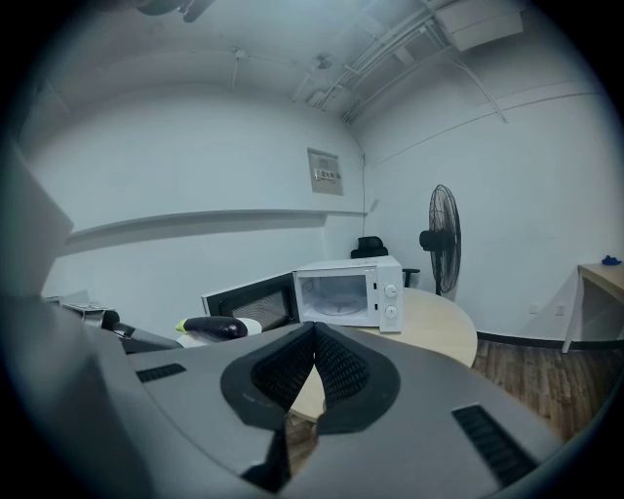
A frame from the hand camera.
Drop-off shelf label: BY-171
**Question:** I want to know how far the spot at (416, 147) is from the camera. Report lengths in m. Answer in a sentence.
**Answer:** It's 1.27 m away.

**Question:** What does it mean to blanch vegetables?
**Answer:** Boil briefly, then cool in ice water.

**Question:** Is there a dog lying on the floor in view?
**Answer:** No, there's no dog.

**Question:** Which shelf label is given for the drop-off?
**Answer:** The drop-off shelf label is BY-171.

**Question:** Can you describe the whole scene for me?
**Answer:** A grey gripper with black textured fingers fills the foreground, facing a light wooden table with an open white microwave and a dark purple eggplant beside it. Behind the table are a black fan, plain white walls and a wood-look floor. Pipes run along the ceiling, and a framed picture hangs on the wall.

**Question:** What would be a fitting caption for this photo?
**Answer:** A gripper reaches toward a table in a white-walled room.

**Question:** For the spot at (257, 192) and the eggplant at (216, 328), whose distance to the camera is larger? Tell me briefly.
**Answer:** The spot at (257, 192), by depth.

